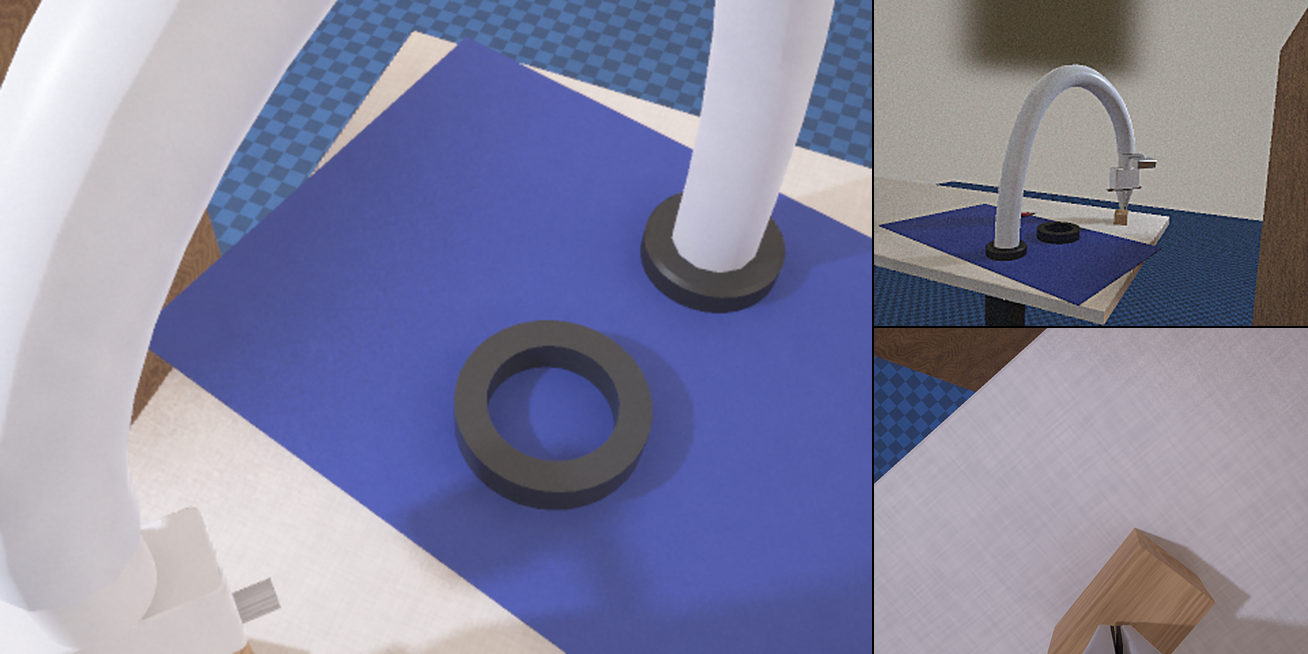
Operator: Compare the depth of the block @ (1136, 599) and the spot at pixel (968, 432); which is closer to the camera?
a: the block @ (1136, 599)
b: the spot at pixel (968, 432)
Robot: a
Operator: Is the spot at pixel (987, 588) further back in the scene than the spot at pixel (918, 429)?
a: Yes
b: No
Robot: b
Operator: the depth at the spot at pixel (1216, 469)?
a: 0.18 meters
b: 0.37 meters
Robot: a
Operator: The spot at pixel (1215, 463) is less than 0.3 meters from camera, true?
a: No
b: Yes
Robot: b
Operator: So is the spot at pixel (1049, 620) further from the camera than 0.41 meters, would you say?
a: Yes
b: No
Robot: b
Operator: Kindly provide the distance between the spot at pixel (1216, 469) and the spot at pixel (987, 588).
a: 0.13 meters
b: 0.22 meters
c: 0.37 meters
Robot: a
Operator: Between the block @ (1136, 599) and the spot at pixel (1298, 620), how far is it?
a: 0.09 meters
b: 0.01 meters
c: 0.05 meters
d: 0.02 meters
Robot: a
